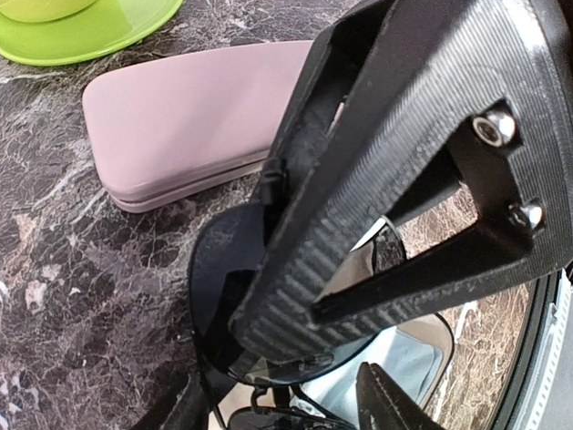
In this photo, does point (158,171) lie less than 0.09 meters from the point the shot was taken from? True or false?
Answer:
False
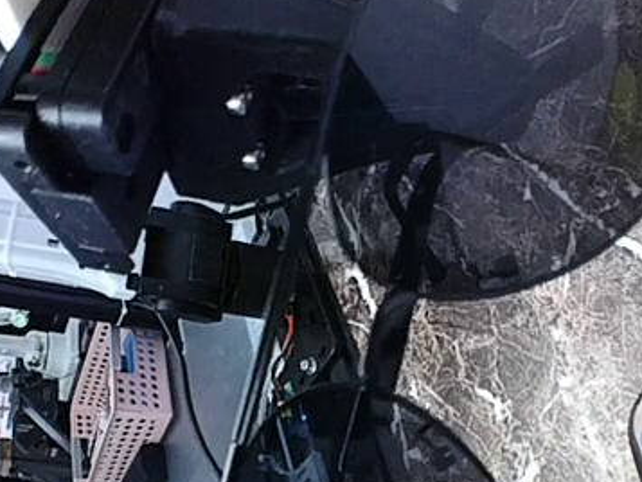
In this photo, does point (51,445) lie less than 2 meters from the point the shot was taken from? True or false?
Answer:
False
